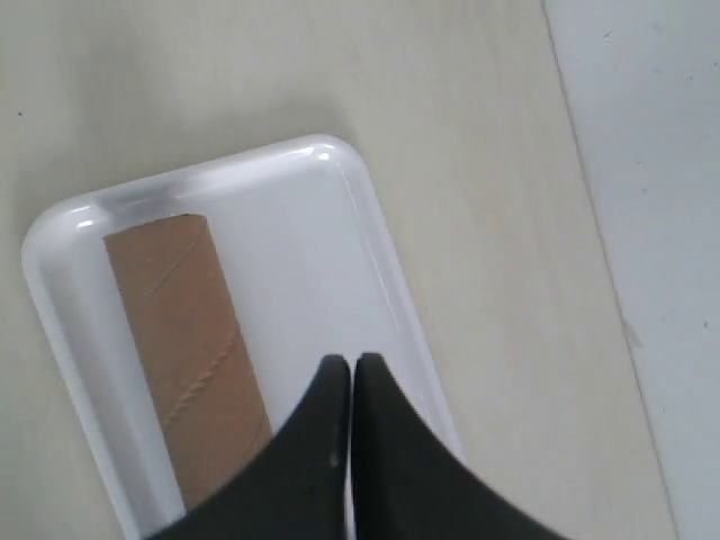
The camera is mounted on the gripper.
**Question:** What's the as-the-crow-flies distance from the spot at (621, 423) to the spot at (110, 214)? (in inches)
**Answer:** I get 15.0 in.

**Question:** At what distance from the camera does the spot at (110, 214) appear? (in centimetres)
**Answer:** The spot at (110, 214) sits about 29.4 cm away.

